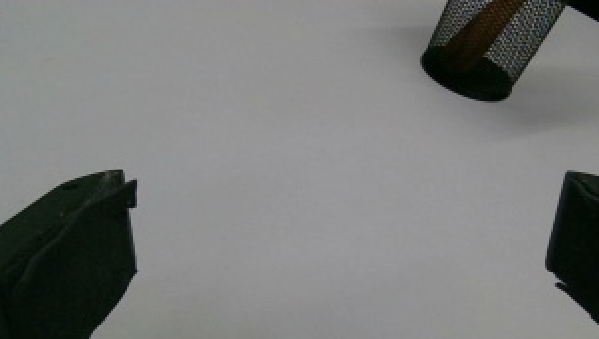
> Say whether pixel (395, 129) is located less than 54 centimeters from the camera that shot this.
yes
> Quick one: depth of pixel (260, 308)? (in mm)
172
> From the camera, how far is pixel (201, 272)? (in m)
0.178
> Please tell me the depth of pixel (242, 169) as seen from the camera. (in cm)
23.0
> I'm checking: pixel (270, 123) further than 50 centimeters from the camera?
no
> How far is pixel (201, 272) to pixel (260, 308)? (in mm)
29
